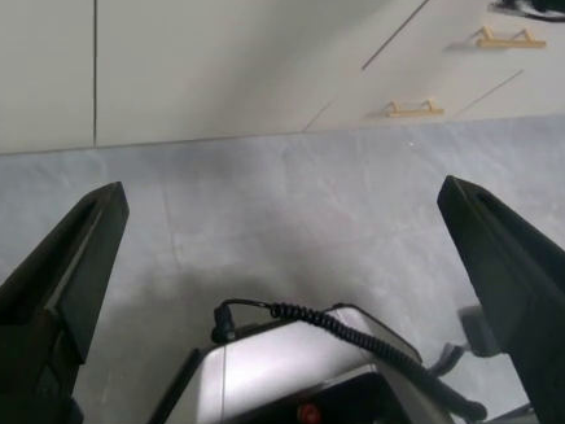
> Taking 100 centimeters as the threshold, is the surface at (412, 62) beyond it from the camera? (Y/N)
N.
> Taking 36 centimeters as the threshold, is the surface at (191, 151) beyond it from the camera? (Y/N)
Y.
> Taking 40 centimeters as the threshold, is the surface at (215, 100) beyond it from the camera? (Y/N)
Y.
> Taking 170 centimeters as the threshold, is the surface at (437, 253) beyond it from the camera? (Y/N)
N.
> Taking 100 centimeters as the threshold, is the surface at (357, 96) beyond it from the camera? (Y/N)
N.
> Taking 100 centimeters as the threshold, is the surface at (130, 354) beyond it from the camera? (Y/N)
N.
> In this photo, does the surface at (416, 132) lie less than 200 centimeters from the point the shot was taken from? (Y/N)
Y.
